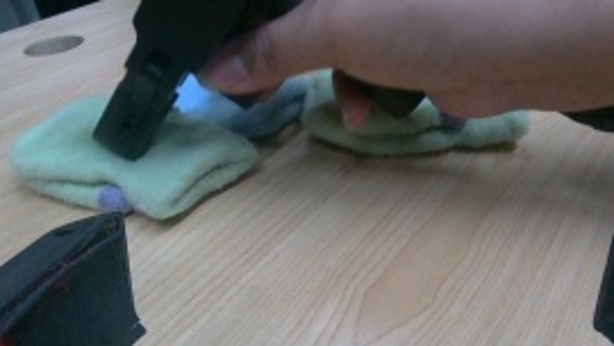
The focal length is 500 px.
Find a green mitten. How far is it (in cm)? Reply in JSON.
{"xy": [198, 155], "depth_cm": 22.8}
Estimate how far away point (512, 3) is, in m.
0.157
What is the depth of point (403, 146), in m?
0.249
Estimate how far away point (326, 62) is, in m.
0.182
